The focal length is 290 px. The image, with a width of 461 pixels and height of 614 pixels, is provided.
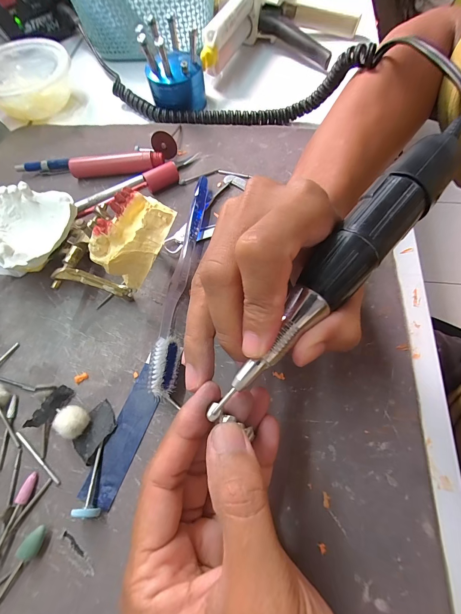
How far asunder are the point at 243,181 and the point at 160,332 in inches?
6.23

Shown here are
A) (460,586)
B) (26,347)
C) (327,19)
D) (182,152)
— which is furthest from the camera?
(327,19)

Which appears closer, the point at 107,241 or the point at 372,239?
the point at 372,239

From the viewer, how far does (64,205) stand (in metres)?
0.22

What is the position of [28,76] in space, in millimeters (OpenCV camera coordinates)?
(-209, -239, 300)

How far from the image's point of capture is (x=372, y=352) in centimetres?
19.6

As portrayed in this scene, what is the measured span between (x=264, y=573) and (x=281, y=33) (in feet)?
1.58

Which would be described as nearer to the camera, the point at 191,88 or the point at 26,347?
the point at 26,347

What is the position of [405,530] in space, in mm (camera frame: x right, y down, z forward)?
(94, 119, 155)

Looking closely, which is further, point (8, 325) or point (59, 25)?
point (59, 25)

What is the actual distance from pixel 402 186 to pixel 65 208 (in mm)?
222

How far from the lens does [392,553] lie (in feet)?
0.49

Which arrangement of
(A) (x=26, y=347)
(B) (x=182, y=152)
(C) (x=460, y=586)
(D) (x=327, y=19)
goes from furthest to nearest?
(D) (x=327, y=19) → (B) (x=182, y=152) → (A) (x=26, y=347) → (C) (x=460, y=586)

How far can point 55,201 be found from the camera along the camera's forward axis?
0.725ft

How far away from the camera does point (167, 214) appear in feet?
0.55

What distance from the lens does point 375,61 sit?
8.96 inches

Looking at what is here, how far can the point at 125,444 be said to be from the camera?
0.18 m

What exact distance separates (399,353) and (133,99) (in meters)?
0.36

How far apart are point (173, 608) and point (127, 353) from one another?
138 mm

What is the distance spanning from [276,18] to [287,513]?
19.26 inches

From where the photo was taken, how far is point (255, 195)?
133 mm

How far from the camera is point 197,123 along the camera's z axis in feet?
0.99

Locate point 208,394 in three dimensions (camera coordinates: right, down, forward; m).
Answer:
(-0.009, 0.038, 0.124)
